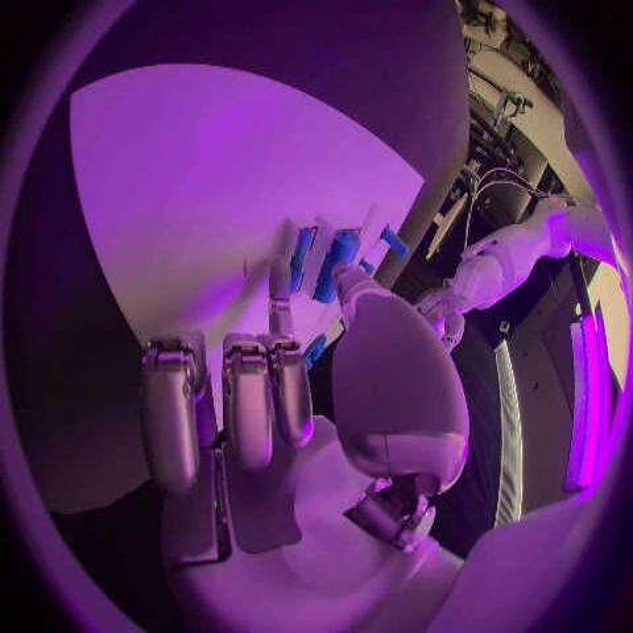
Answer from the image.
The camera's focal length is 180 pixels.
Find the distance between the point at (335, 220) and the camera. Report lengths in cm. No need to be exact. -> Approximately 16 cm.
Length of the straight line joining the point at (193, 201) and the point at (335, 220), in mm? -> About 122 mm apart.
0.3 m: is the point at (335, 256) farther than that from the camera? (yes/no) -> no
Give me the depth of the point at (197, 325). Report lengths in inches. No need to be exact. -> Roughly 4 in.
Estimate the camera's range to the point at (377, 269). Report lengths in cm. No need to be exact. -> Roughly 37 cm.
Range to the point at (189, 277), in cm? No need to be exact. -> About 9 cm from the camera.
